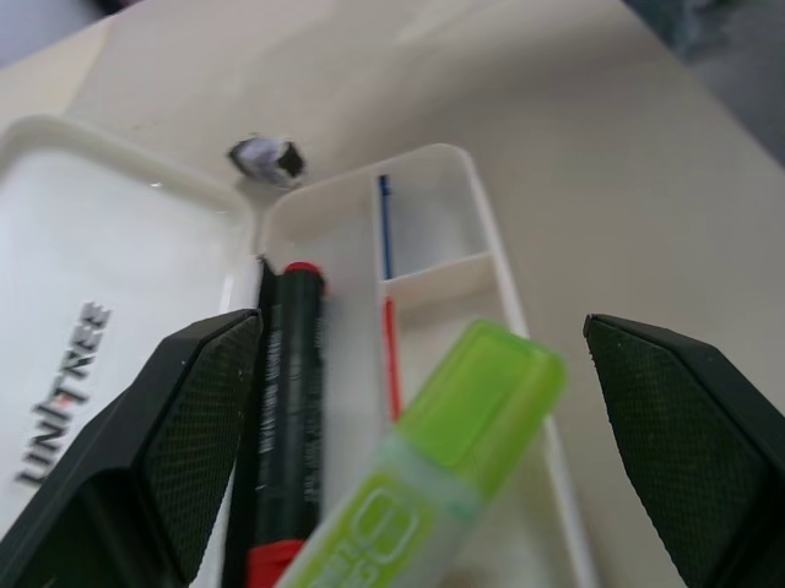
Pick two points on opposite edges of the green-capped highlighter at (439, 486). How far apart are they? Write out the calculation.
Physical size ≈ 2.5 cm
Endpoints: (382, 444), (477, 515)
Apparent size = √((477 - 382)² + (515 - 444)²) = 119 px
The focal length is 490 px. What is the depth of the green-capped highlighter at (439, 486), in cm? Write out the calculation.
Depth = focal length · physical size / apparent size = 490 · 2.5 / 119 = 10.3 cm
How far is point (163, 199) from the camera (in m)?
0.176
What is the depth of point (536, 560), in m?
0.107
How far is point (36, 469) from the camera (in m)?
0.113
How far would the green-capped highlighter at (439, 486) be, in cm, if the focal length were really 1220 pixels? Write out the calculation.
Depth = focal length · physical size / apparent size = 1220 · 2.5 / 119 = 25.6 cm
